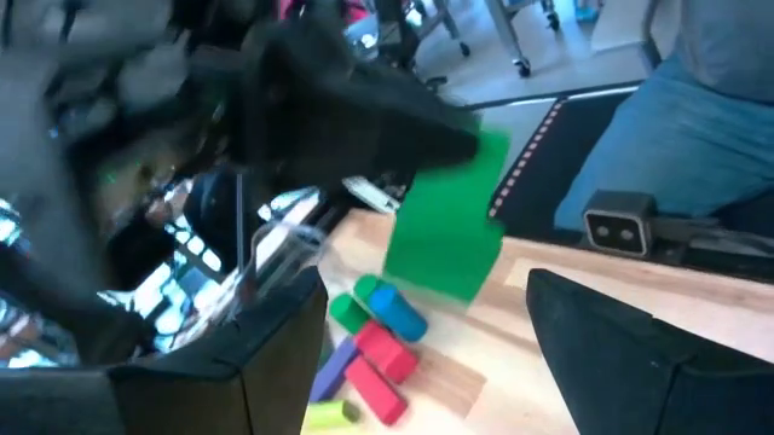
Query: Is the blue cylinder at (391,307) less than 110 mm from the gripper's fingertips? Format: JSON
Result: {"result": false}
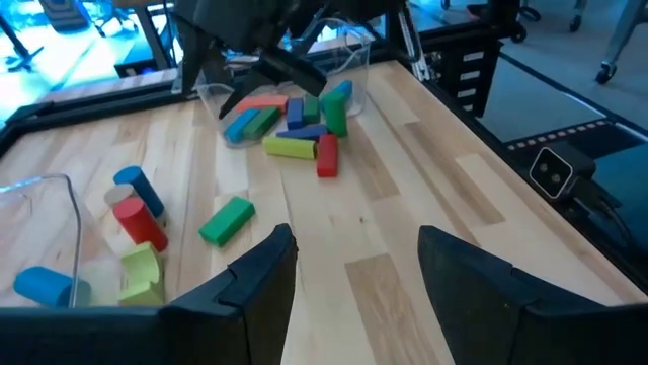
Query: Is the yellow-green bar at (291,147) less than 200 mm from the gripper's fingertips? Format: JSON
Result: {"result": false}
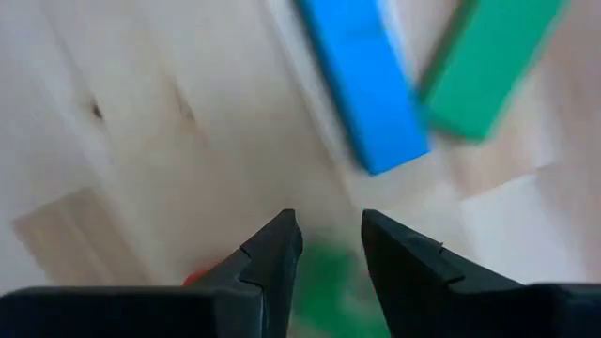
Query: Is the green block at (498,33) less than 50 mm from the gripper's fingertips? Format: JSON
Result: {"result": false}
